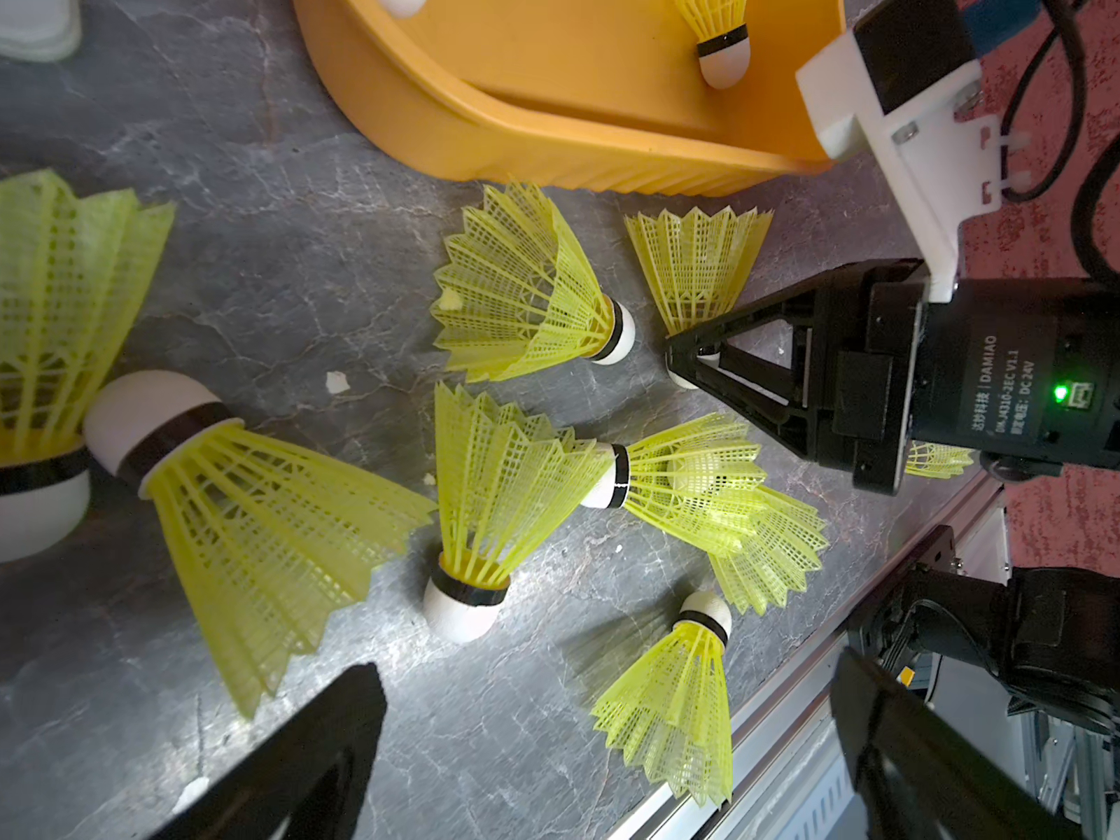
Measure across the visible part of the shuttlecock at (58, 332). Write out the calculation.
Actual span ≈ 7.5 cm
Edge pixels: (58, 178), (58, 540)
Span in pixels = 540 - 178 = 362 px
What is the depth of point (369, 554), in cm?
11.1
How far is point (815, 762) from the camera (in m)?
0.32
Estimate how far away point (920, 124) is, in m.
0.15
